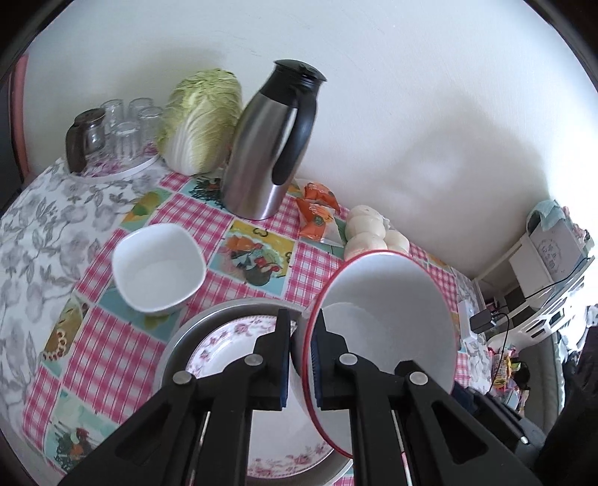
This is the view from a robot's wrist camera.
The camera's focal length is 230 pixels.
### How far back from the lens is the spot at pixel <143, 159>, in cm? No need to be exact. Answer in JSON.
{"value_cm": 36}

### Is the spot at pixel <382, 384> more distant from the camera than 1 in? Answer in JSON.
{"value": true}

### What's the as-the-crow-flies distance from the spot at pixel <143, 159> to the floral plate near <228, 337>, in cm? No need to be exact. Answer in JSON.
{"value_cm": 40}

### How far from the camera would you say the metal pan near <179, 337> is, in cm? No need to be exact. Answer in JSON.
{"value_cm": 20}

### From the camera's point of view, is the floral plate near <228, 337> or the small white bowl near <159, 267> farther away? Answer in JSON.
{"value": "small white bowl"}

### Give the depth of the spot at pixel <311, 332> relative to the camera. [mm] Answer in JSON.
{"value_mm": 94}

